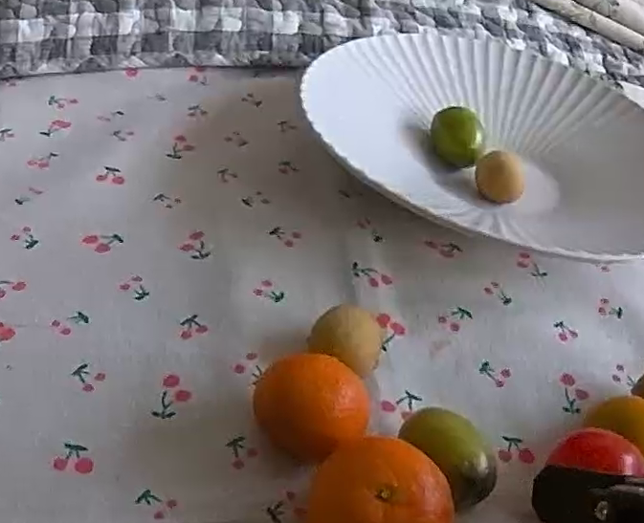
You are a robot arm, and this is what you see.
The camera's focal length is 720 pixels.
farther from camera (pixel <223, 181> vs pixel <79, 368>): Pixel <223, 181>
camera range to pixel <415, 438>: 22.0 cm
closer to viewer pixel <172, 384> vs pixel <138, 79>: Pixel <172, 384>
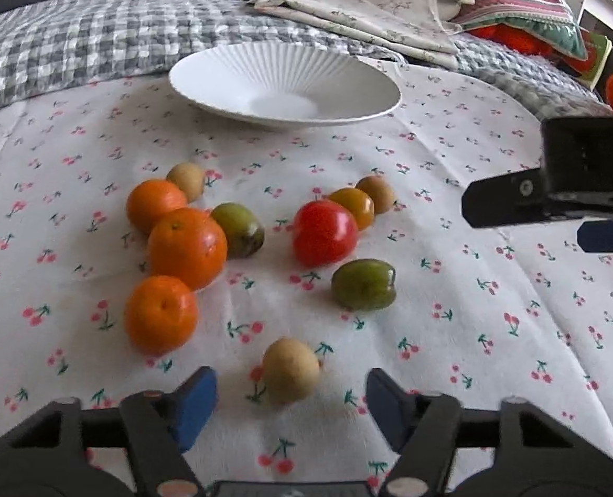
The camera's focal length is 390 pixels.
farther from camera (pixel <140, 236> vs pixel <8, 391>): Pixel <140, 236>
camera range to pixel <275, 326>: 19.4 cm
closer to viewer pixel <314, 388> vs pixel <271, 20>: Pixel <314, 388>
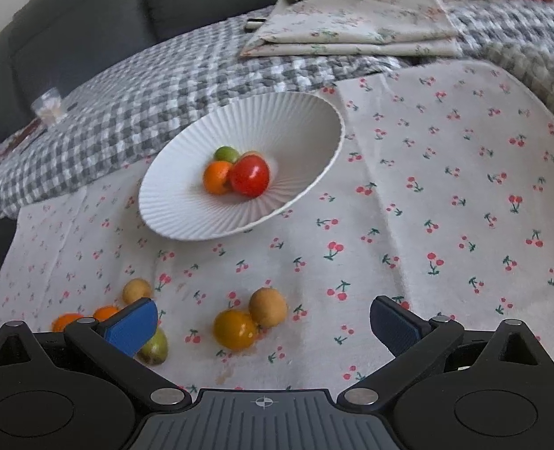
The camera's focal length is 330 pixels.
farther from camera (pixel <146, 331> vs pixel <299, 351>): Pixel <299, 351>
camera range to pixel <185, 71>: 48.2 cm
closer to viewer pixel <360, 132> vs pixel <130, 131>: Pixel <360, 132>
